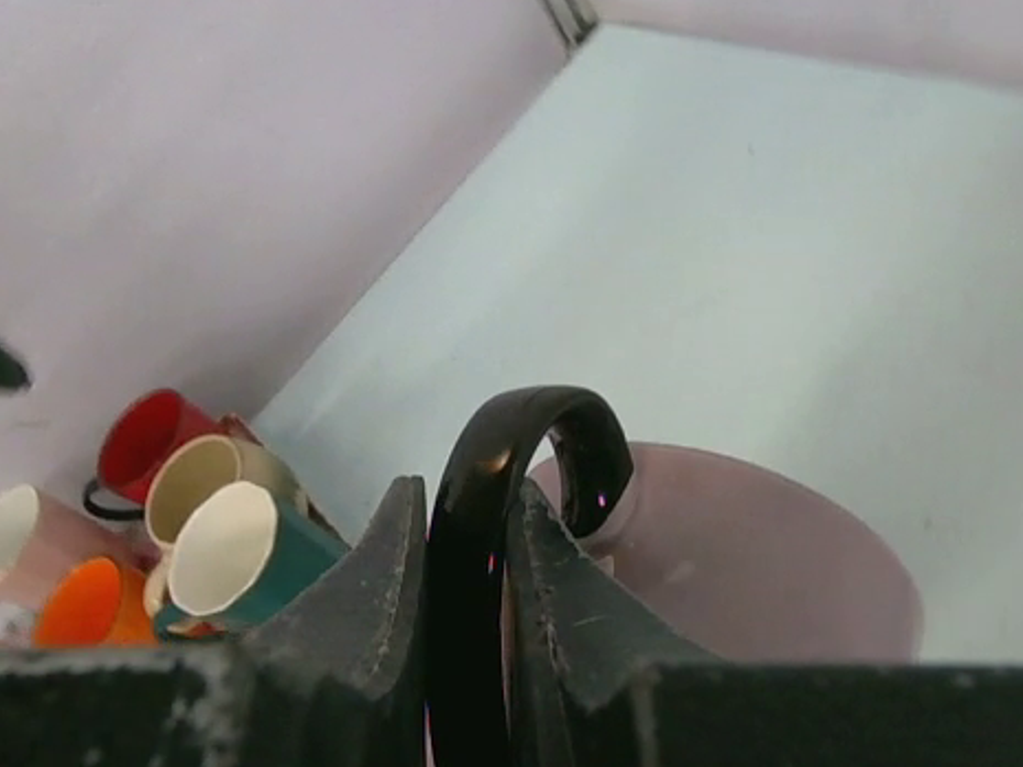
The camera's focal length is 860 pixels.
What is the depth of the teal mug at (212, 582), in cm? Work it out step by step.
Physical size: about 11.6 cm
Edge pixels: (159, 631), (295, 509)
Size in pixels = sqrt((295 - 159)^2 + (631 - 509)^2) = 183 px
Depth = focal length * physical size / size in pixels = 860 * 11.6 / 183 = 54.5 cm
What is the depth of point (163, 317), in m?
0.731
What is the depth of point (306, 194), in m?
0.757
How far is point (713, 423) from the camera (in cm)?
51.3
